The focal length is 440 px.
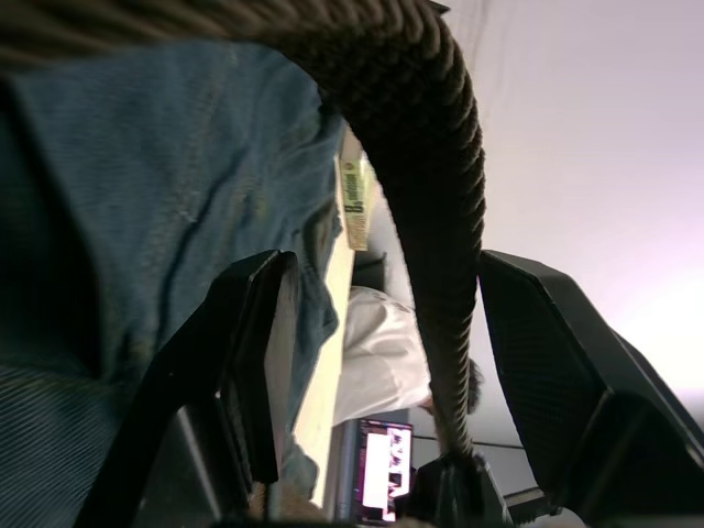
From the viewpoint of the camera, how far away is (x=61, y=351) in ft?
0.360

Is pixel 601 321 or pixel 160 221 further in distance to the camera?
pixel 160 221

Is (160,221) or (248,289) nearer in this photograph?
(248,289)

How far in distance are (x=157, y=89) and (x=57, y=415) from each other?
0.312ft

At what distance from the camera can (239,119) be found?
0.621ft

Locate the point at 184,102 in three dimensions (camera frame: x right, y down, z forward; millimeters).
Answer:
(-56, -54, 145)

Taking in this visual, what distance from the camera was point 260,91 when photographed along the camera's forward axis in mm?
215

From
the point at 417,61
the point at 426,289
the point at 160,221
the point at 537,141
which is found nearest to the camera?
the point at 417,61

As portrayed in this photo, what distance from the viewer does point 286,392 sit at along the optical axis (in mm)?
78

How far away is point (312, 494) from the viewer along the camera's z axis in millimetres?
425

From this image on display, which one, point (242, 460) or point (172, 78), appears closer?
point (242, 460)

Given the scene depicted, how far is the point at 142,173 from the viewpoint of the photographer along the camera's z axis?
0.124 metres

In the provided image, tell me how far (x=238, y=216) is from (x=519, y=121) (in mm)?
697

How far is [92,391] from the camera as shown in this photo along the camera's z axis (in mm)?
120

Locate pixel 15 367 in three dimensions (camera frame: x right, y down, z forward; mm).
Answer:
(-77, 24, 99)

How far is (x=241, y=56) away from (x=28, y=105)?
12.0 centimetres

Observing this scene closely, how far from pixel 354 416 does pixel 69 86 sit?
913 millimetres

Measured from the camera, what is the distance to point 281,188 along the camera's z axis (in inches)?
10.20

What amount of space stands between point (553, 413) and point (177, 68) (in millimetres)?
145

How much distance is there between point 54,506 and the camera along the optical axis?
0.110 m

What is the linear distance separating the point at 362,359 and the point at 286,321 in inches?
35.90

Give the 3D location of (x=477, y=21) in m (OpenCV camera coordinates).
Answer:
(0.185, -0.352, 0.621)

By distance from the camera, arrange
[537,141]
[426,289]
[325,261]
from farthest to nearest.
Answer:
[537,141], [325,261], [426,289]
